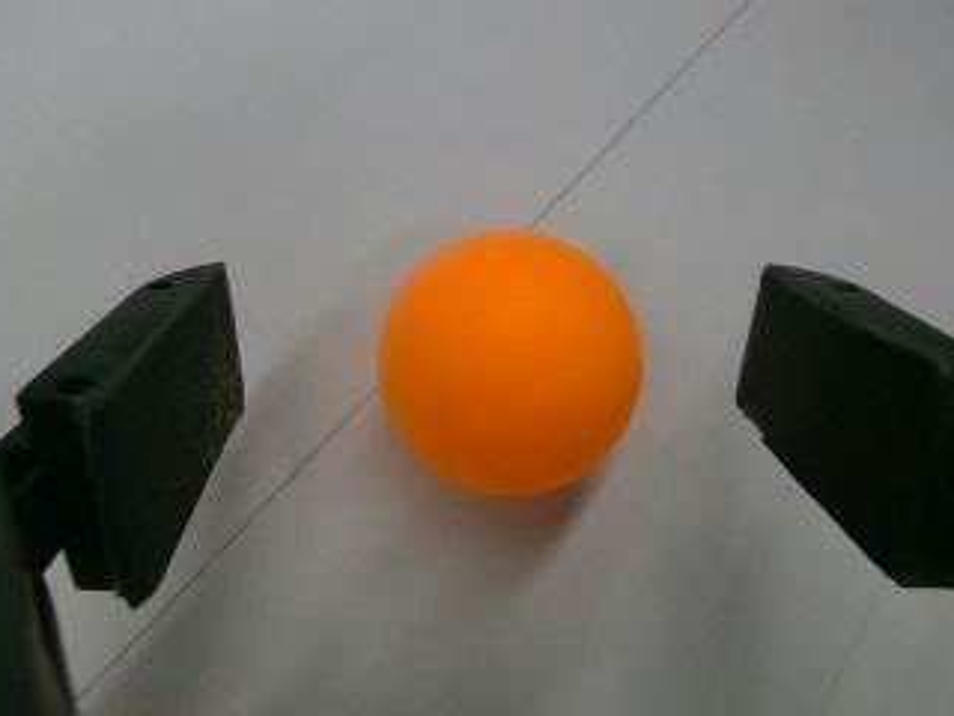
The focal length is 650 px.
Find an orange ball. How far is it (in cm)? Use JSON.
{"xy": [508, 362], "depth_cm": 8.4}
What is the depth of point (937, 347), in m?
0.072
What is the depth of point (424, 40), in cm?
14.9
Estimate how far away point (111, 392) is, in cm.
6.7
